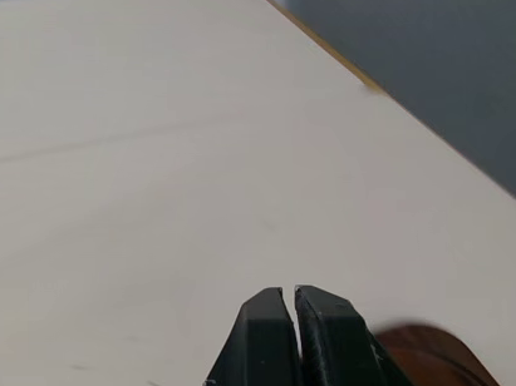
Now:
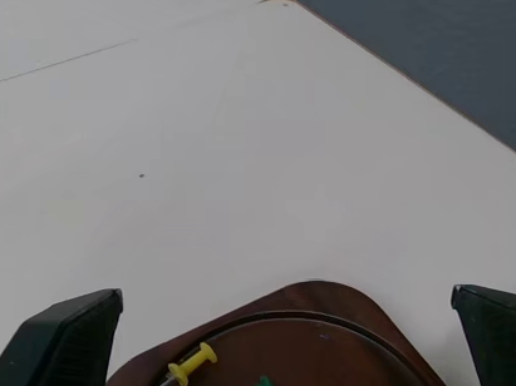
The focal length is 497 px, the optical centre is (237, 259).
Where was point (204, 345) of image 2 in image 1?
hidden
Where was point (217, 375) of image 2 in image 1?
hidden
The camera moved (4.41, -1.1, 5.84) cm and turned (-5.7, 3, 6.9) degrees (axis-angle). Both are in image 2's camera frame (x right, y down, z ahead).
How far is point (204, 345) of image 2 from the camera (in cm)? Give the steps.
Same point in image 1: hidden, so can't triangulate
Depth by eye ≈ 15.8 cm
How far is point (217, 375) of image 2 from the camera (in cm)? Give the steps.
Same point in image 1: hidden, so can't triangulate
Depth by eye ≈ 15.5 cm
